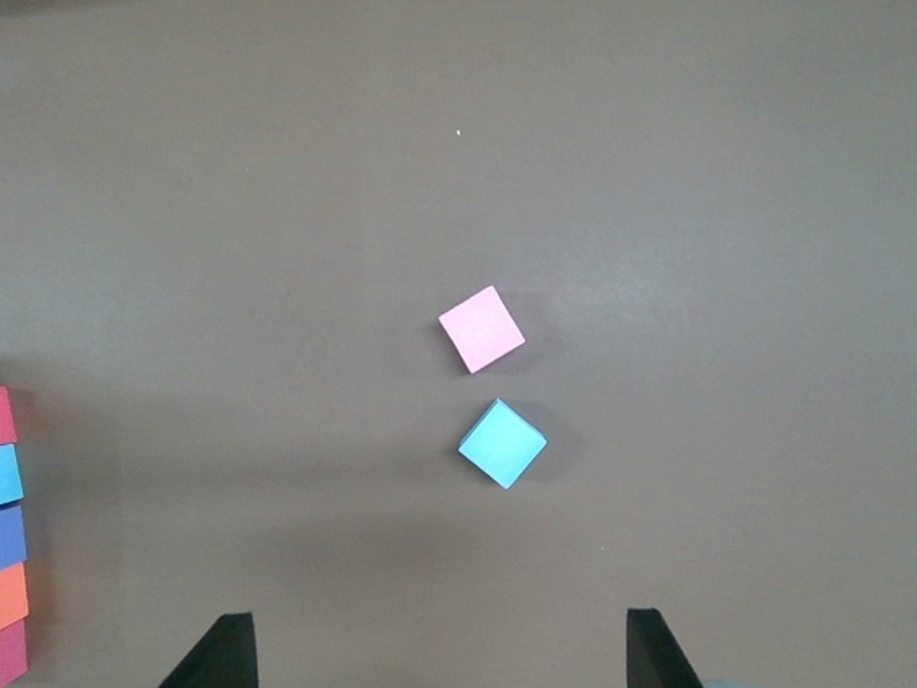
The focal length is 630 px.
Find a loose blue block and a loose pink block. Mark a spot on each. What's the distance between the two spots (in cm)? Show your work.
Loose blue block: at (499, 444), depth ≈ 59.5 cm
Loose pink block: at (480, 330), depth ≈ 58.8 cm
Offset in the image plane ≈ 10.8 cm
Depth offset = 59.5 − 58.8 = 0.7 cm
Distance = √(offset in the image plane² + depth offset²) = √(10.8² + 0.7²) = 10.8 cm
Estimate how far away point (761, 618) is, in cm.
65.6
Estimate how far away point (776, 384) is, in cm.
64.0
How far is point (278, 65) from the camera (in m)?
0.63
